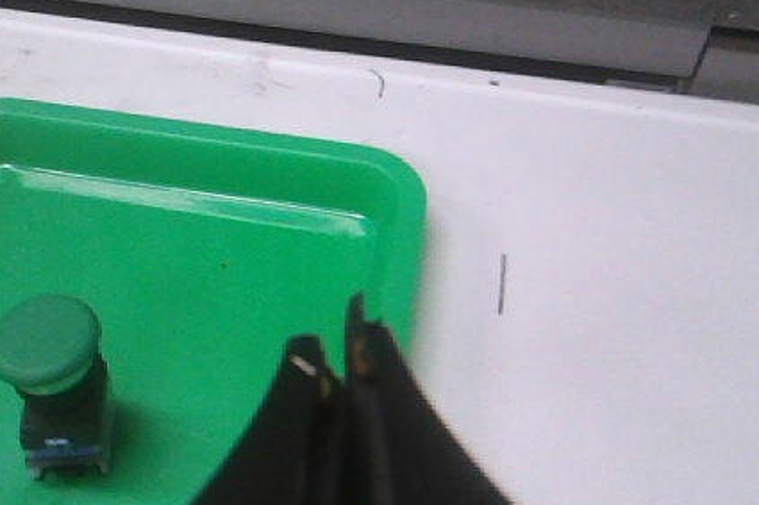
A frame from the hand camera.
Grasp planning: width of the green button at (x=47, y=341)? Round it. Answer: 4 cm
Quick one: the green tray at (x=213, y=243) or the green button at (x=47, y=341), which is farther out from the camera? Answer: the green tray
